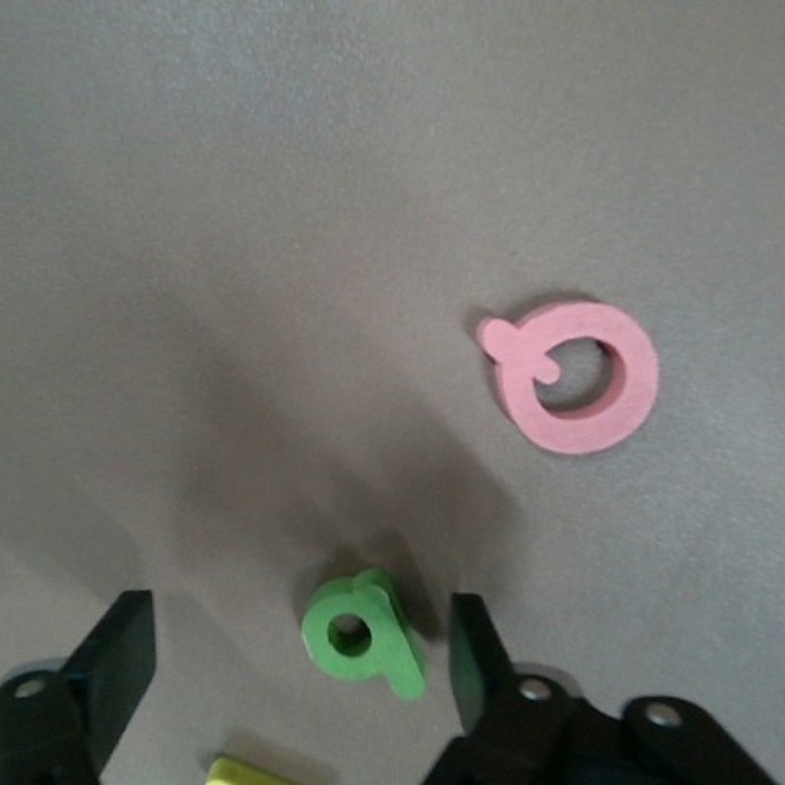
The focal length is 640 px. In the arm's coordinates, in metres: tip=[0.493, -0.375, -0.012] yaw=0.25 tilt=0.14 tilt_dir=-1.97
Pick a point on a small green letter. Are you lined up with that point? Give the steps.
Small green letter: at (363, 633)
Where the gripper would land: (300, 639)
Offset right in the picture ≈ 0.017 m
Offset up in the picture ≈ 0.005 m
Picture right, in the arm's axes = (cos(yaw), sin(yaw)) = (cos(0.25), sin(0.25)) = (0.969, 0.247)
Picture up, in the arm's axes = (-sin(yaw), cos(yaw)) = (-0.247, 0.969)
Move = offset right × picture right + offset up × picture up = 0.017 × (0.969, 0.247) + 0.005 × (-0.247, 0.969) = (0.015, 0.009) m
Target = tip + move = (0.493, -0.375) + (0.015, 0.009) = (0.508, -0.366) m
Distance to move = √(0.015² + 0.009²) = 0.017 m
Lined up (within 0.02 m)? 0.017 < 0.02, so yes
